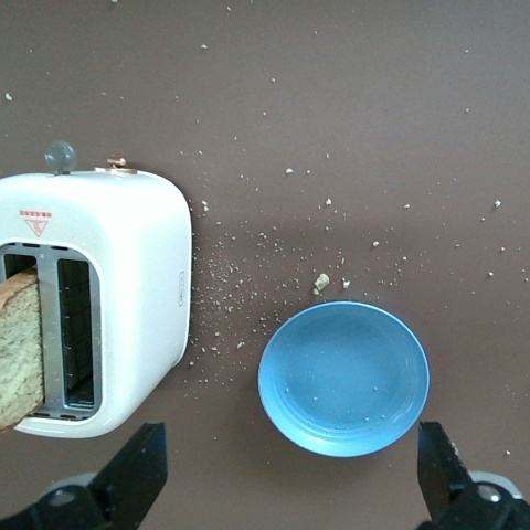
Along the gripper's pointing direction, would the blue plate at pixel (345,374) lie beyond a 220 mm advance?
yes
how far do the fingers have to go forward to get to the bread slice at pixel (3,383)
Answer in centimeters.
14.5 cm
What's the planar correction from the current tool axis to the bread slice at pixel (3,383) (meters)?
left 0.223 m; down 0.035 m
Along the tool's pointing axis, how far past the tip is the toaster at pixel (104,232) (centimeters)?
16.4 cm
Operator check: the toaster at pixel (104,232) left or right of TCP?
left
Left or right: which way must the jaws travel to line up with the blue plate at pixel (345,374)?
right
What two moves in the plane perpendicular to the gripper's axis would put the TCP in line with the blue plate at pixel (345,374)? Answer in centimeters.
right 3.9 cm; down 9.5 cm
